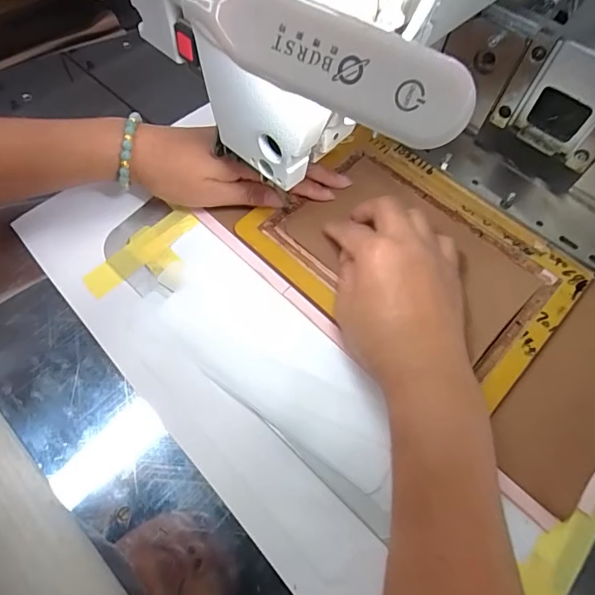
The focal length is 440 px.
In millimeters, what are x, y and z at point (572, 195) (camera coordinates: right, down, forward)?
(228, -85, 373)

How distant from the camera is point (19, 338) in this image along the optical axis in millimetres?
304

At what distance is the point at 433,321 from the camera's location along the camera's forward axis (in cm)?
25.6

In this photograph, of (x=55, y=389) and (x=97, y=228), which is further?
(x=97, y=228)

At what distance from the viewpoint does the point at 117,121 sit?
32.6 cm

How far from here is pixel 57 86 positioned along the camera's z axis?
0.551 metres

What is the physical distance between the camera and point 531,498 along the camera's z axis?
0.910 ft

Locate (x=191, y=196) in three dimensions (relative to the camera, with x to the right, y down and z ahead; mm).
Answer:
(-83, -79, 334)

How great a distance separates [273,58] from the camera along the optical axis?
151 millimetres

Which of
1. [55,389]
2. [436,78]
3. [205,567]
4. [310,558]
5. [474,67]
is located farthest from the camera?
[205,567]

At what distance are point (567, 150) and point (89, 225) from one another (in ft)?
1.302

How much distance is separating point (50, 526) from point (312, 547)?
0.531 feet

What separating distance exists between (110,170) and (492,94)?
0.315 meters

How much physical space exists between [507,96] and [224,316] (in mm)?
291

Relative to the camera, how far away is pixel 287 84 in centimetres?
15.2

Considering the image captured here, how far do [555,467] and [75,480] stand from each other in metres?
0.302

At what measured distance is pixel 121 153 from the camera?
0.314 metres

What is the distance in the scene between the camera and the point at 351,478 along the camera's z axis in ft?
0.905

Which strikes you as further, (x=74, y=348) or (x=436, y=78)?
(x=74, y=348)

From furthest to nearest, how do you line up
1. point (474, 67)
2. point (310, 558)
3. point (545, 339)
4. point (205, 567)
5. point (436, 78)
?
point (205, 567) → point (474, 67) → point (545, 339) → point (310, 558) → point (436, 78)

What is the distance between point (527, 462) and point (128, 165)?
1.126ft

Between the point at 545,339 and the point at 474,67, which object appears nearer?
the point at 545,339

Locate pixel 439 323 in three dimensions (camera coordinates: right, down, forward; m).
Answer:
(0.081, 0.015, 0.256)
